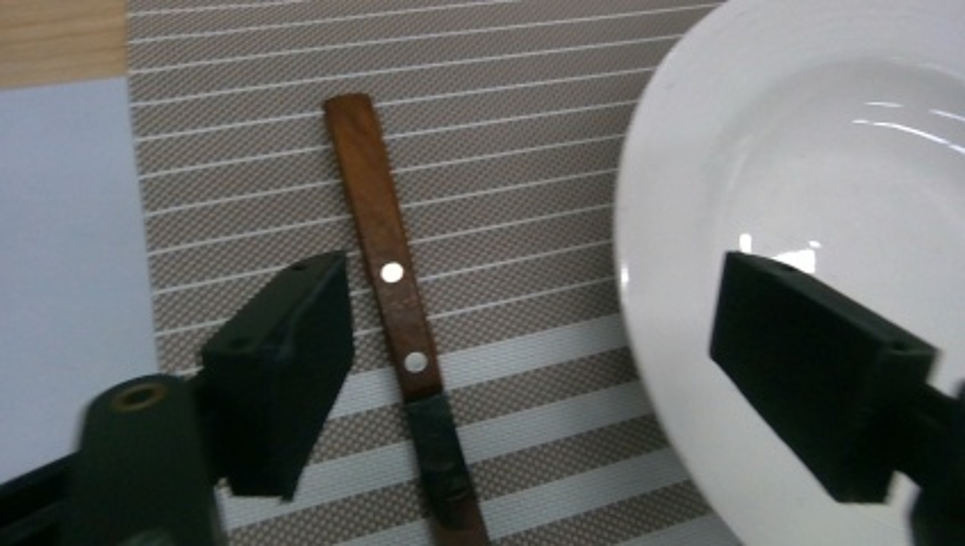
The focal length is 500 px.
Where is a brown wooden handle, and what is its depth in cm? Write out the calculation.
Location: (353, 128)
Edge pixels: (345, 96), (427, 395)
Apparent span = √((427 − 345)² + (395 − 96)²) = 310 px
Real span ≈ 9.9 cm
Distance from the camera = focal length × real span ÷ apparent span = 500 × 9.9 ÷ 310 = 16.0 cm
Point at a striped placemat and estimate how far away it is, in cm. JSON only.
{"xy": [504, 80], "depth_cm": 18.4}
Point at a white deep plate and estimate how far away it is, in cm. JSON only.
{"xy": [795, 144], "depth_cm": 17.7}
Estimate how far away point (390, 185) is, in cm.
15.8
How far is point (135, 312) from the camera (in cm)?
14.7
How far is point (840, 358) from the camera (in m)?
0.072
